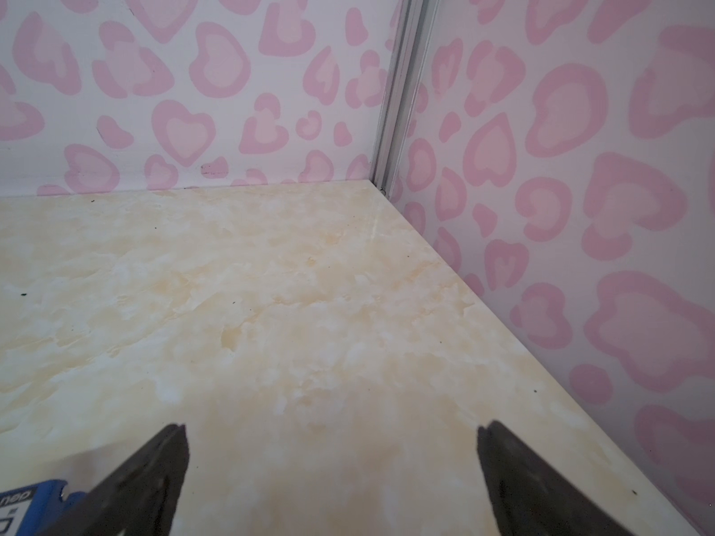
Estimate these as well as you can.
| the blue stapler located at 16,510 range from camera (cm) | 11.0 |
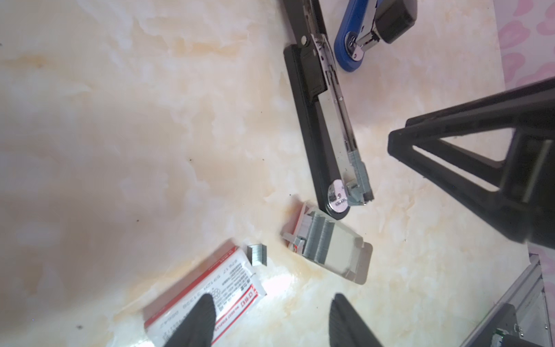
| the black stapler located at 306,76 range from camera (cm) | 19.8 |
